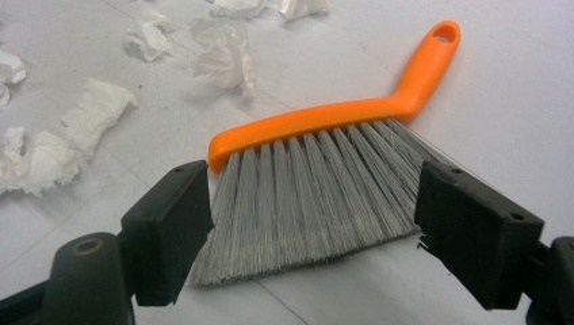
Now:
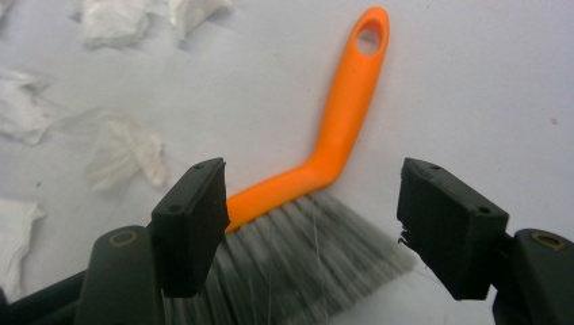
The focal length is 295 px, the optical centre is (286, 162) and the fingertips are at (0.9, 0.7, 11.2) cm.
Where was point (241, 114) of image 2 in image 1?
[326, 72]
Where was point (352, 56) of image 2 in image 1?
[429, 42]
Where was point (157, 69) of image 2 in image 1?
[262, 36]
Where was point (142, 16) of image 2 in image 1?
[262, 1]
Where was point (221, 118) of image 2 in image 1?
[308, 72]
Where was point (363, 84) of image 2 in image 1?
[439, 60]
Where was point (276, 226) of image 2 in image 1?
[353, 140]
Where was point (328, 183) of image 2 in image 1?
[407, 115]
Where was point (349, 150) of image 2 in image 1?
[424, 104]
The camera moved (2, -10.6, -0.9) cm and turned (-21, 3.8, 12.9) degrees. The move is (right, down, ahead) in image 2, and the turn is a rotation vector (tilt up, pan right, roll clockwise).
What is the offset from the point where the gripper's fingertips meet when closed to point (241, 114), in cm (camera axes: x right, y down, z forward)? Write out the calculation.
Match in image 1: (326, 72)
Lens distortion: small
Without the rotation = (326, 72) rotated by (21, -3.8, -12.9) degrees = (273, -73)
Parallax in y = -73 - 114 = -187 px
Pixels from centre = -73 - 162 = -235 px
Depth = (focal length · move down - pixels from centre · move ahead) / parallax = (295 · (-10.6) - (-235) · (-0.9)) / (-187) = (-3127 - 211.5) / (-187) = -3338.5 / (-187) = 17.9 cm
Right of the camera = (x - centre x) · depth / focal length = (241 - 286) · 17.9 / 295 = -2.7 cm
Down from the camera = (y - centre y) · depth / focal length = (114 - 162) · 17.9 / 295 = -2.9 cm
From the fingertips = (right, down, depth) - fingertips = (-2.7, -2.9, 17.9) - (0.9, 0.7, 11.2) = (-3.6, -3.6, 6.7) cm
If I closed now, would that point be between the fingertips? no
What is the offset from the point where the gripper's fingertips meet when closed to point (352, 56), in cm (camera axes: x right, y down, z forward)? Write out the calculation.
Match in image 1: (429, 42)
Lens distortion: small
Without the rotation = (429, 42) rotated by (21, -3.8, -12.9) degrees = (391, -145)
Parallax in y = -145 - 56 = -201 px
Pixels from centre = -145 - 162 = -307 px
Depth = (focal length · move down - pixels from centre · move ahead) / parallax = (295 · (-10.6) - (-307) · (-0.9)) / (-201) = (-3127 - 276.3) / (-201) = -3403.3 / (-201) = 16.9 cm
Right of the camera = (x - centre x) · depth / focal length = (352 - 286) · 16.9 / 295 = 3.8 cm
Down from the camera = (y - centre y) · depth / focal length = (56 - 162) · 16.9 / 295 = -6.1 cm
From the fingertips = (right, down, depth) - fingertips = (3.8, -6.1, 16.9) - (0.9, 0.7, 11.2) = (2.9, -6.8, 5.7) cm
If I closed now, would that point be between the fingertips? no
